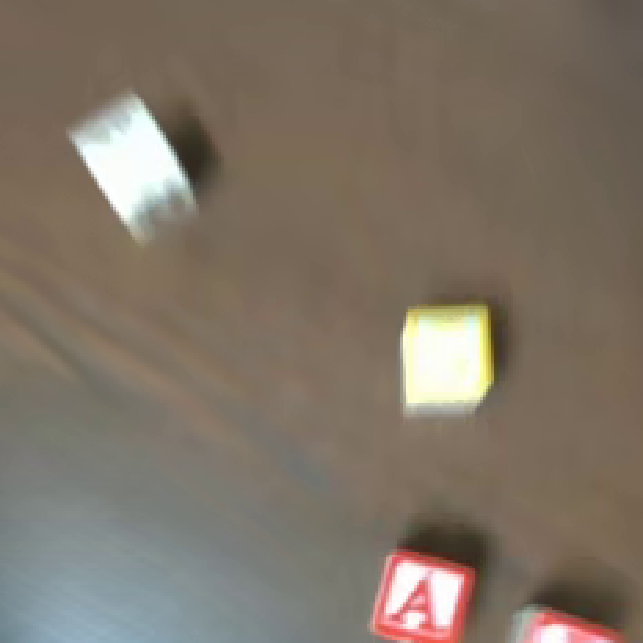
the yellow block seen at (x=451, y=371) span across	3 cm
